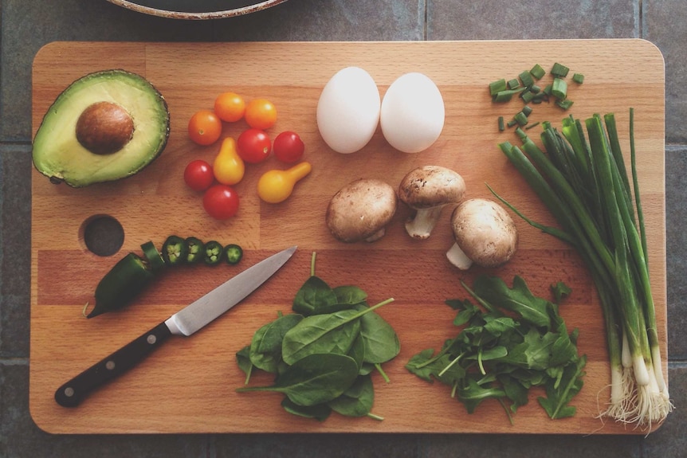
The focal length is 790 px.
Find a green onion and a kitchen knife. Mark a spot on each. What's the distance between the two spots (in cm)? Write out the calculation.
Green onion: pixel (604, 248), depth ~ 53.7 cm
Kitchen knife: pixel (172, 327), depth ~ 54.8 cm
Difference in the image plane ~ 30.1 cm
Depth difference = 54.8 - 53.7 = 1.1 cm
Total distance = sqrt(difference in the image plane**2 + depth difference**2) = sqrt(30.1**2 + 1.1**2) = 30.1 cm
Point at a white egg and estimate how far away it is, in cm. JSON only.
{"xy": [348, 110], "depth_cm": 51.8}
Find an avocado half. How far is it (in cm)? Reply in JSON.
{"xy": [101, 129], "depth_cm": 49.8}
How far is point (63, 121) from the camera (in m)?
0.511
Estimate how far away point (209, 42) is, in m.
0.558
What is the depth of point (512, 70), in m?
0.558
